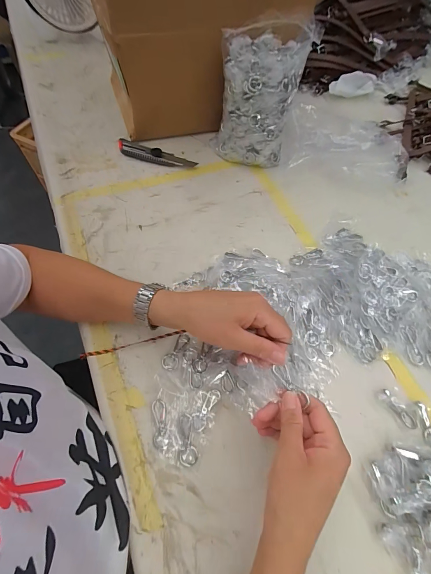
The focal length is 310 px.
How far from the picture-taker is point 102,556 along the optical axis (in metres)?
0.297

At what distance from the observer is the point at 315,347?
0.454m

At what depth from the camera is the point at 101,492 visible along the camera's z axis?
0.323 metres

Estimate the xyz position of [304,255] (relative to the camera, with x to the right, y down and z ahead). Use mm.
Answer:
(153, -54, 537)

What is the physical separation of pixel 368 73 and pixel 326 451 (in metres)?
0.913

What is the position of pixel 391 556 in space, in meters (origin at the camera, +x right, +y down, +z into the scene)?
(0.192, 0.296, 0.340)

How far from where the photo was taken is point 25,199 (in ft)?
5.826

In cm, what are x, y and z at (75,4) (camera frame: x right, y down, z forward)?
(-35.5, -71.7, 78.7)

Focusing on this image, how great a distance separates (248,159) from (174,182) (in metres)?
0.158

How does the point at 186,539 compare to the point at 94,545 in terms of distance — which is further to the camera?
the point at 186,539

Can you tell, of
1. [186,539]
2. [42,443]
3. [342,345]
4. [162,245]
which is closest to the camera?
[42,443]

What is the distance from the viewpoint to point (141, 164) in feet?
2.084

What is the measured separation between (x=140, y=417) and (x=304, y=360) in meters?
0.236

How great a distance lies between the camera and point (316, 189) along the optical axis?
1.991 ft

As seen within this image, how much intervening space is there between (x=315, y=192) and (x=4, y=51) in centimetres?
213.1

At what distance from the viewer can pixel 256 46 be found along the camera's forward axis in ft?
1.698

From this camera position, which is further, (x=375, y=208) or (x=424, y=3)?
(x=424, y=3)

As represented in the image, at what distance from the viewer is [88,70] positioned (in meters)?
0.821

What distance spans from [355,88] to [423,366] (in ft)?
2.320

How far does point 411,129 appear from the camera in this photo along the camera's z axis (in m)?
0.696

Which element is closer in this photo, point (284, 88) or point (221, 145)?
point (284, 88)

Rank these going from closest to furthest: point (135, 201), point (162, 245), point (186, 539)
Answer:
point (186, 539), point (162, 245), point (135, 201)

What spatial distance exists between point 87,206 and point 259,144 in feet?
1.116
